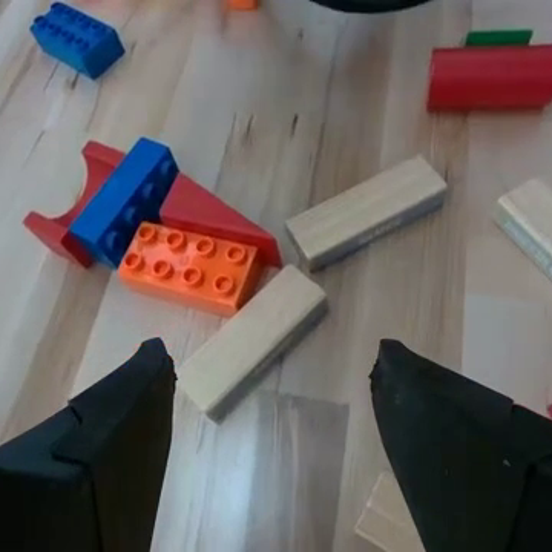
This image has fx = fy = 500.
(1) Imagine someone sliding the orange block @ [195, 269] over to the red block @ [502, 77]. Right or left, in the image?
Solution: right
(2) If we drive the gripper forward 39 cm, do the fingertips go past the point where they'd be even with the red block @ [502, 77]?
Solution: yep
(3) On the screen, which way vertically is the red block @ [502, 77] from the orange block @ [195, 269]? Up or down?
Solution: up
(4) Does pushing the gripper 20 cm ahead make its fingertips overshoot the orange block @ [195, 269]?
Solution: yep
